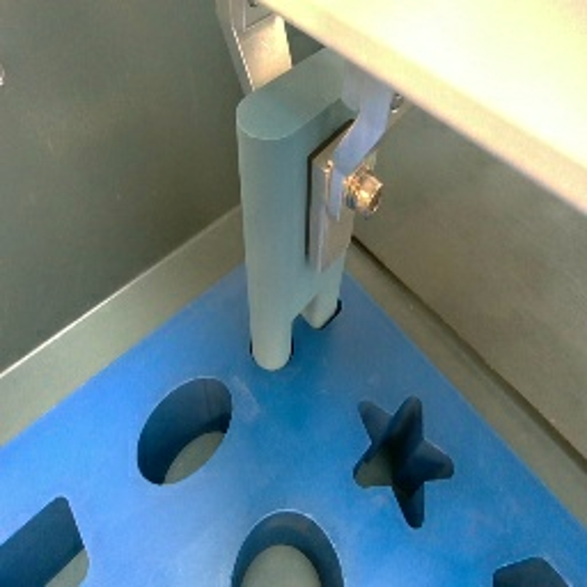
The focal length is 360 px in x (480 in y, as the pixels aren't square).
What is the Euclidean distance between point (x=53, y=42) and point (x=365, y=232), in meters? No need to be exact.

~0.22 m

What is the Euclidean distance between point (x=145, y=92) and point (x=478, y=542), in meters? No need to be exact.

~0.26 m

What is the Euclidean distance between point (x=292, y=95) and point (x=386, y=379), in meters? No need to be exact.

~0.12 m

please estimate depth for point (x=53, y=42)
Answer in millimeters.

~189 mm

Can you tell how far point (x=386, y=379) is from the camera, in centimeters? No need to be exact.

~18 cm

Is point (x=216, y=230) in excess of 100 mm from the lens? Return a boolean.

true

